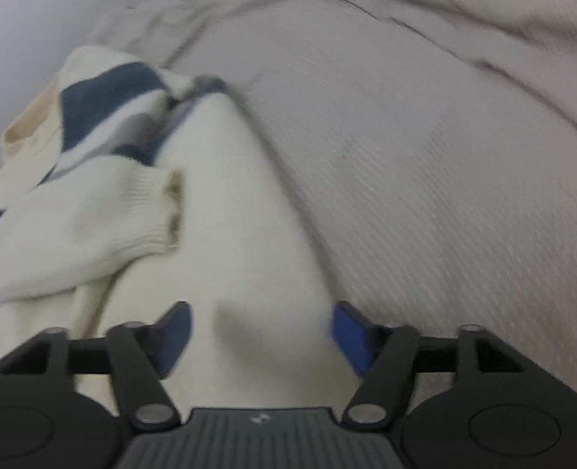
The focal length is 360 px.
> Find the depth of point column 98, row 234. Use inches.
9.6 in
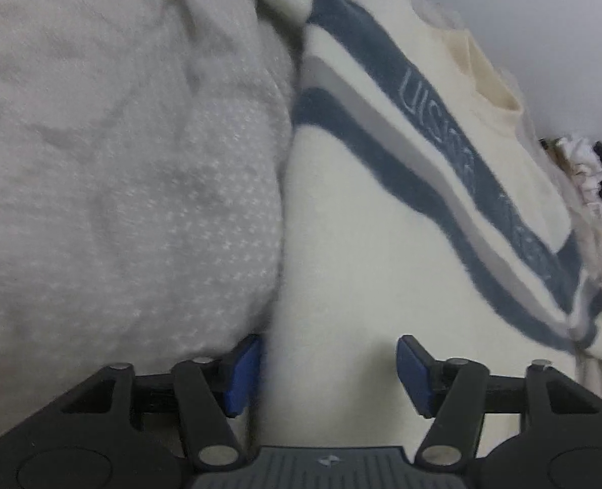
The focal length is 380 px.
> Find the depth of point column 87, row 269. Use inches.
4.7 in
